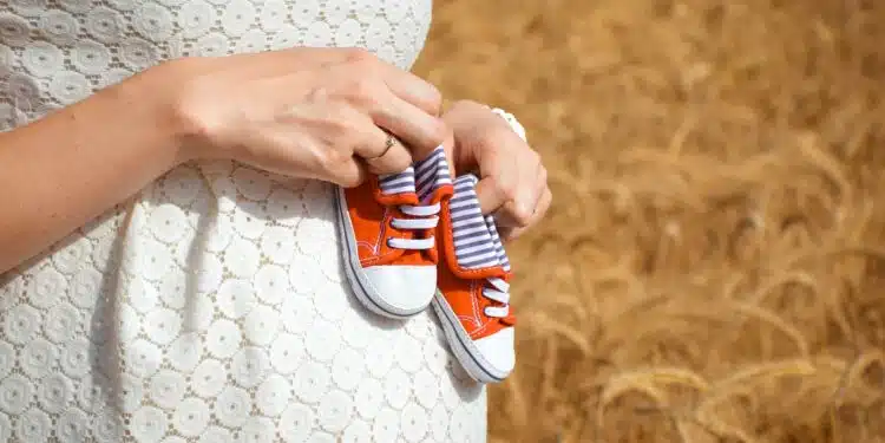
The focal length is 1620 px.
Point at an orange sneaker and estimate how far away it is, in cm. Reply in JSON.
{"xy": [473, 288], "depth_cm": 80.1}
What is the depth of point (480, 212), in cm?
79.0
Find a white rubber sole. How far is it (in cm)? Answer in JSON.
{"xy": [356, 268], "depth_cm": 75.0}
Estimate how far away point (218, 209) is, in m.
0.732
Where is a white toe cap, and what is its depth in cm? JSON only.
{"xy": [402, 286], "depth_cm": 74.9}
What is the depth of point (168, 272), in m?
0.732
